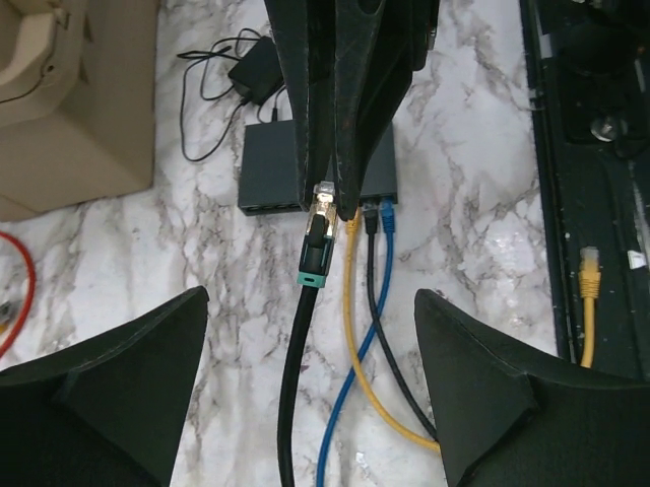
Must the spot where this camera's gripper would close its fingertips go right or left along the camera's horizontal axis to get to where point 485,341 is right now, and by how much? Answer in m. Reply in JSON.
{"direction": "right", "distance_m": 0.044}

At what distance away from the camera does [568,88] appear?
398 mm

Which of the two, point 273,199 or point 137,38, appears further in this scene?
point 137,38

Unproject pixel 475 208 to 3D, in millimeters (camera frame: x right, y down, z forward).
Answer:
(140, -38, 376)

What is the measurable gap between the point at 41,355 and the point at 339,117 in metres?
0.426

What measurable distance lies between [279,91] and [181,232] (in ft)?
0.665

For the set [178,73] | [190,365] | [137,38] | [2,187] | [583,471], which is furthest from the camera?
[178,73]

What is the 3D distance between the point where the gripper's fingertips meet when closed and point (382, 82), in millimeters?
92

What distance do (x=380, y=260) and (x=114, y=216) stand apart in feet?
1.008

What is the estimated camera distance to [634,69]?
388 millimetres

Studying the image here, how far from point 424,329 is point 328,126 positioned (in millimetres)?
91

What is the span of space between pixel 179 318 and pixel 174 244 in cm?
32.8

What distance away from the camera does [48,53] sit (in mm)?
288

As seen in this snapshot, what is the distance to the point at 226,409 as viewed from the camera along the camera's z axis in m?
0.351

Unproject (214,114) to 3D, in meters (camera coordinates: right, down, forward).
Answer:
(-0.137, -0.163, 0.480)

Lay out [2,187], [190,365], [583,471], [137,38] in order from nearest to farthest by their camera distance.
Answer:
[583,471]
[190,365]
[2,187]
[137,38]

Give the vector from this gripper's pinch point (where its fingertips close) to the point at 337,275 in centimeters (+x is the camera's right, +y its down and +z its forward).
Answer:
(1.6, 0.7, 22.9)

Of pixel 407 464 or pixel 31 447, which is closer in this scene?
pixel 31 447

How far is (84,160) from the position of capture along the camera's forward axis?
0.381m

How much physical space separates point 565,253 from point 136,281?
41.5 cm

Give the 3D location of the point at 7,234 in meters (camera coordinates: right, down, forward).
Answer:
(-0.381, -0.016, 0.467)

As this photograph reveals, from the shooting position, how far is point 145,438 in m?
0.098

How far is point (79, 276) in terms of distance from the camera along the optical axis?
431 mm

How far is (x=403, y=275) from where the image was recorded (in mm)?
366

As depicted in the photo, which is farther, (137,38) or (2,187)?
(137,38)

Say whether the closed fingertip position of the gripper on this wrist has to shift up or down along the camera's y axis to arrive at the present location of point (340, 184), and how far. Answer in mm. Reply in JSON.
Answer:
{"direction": "up", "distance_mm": 44}

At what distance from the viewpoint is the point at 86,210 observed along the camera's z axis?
0.463 metres
